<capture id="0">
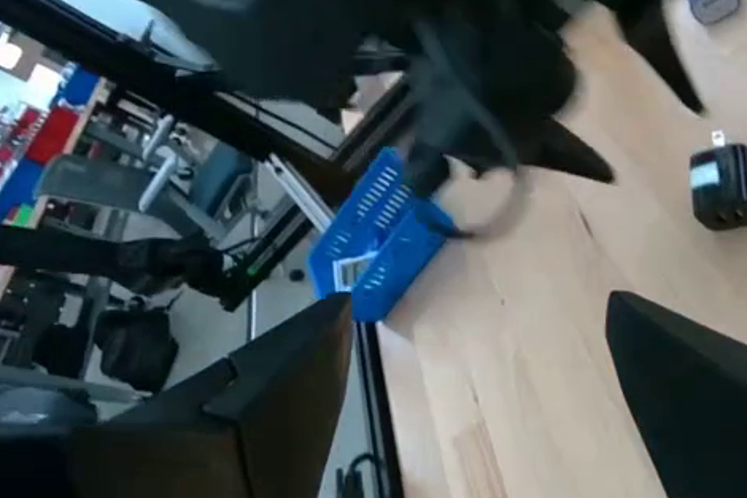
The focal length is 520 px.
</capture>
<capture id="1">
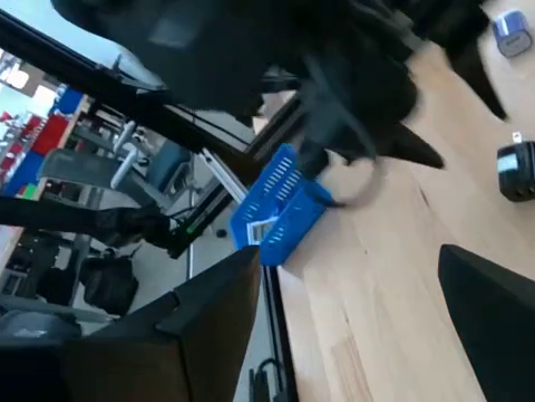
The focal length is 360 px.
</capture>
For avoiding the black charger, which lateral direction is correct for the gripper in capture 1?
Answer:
left
